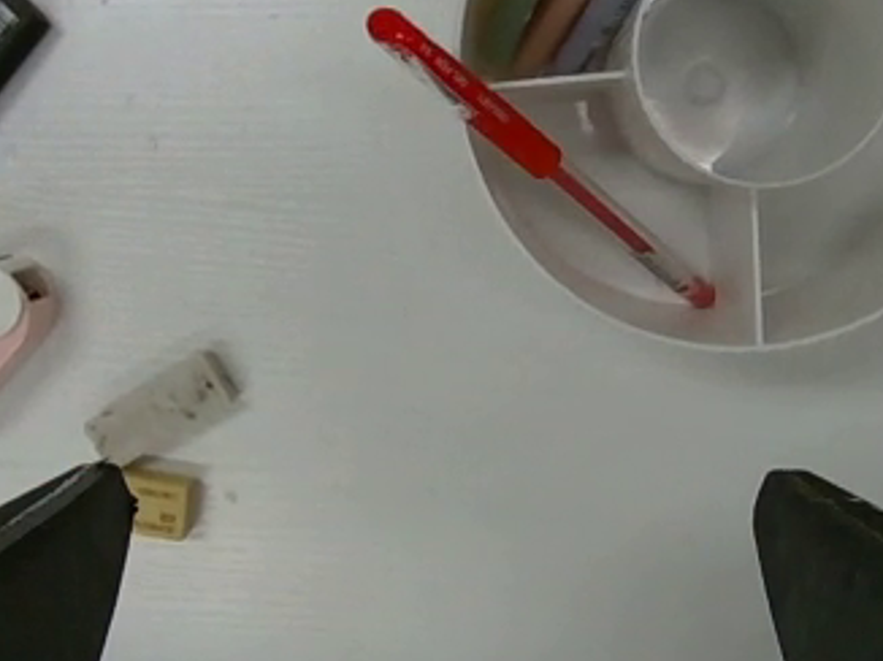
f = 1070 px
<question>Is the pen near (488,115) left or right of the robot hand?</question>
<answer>right</answer>
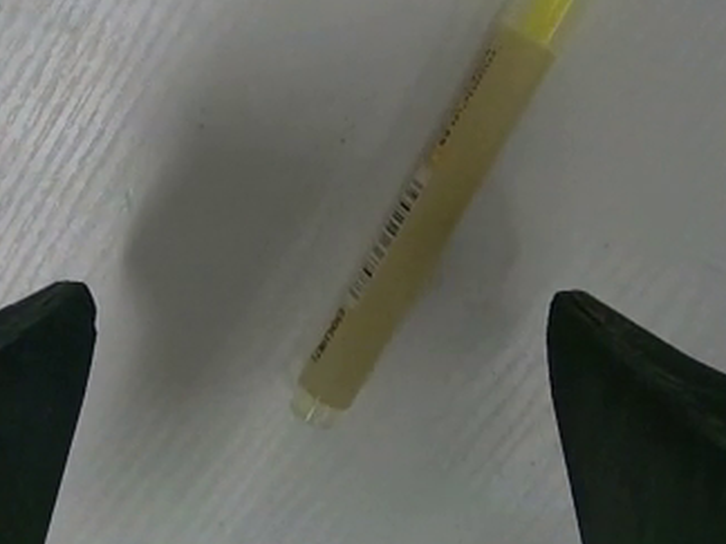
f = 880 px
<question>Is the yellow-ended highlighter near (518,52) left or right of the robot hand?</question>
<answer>right</answer>
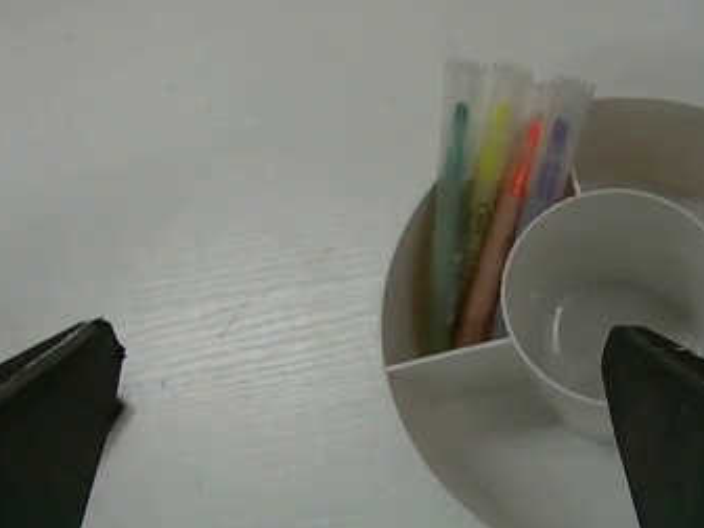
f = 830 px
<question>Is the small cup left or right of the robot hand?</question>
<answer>right</answer>
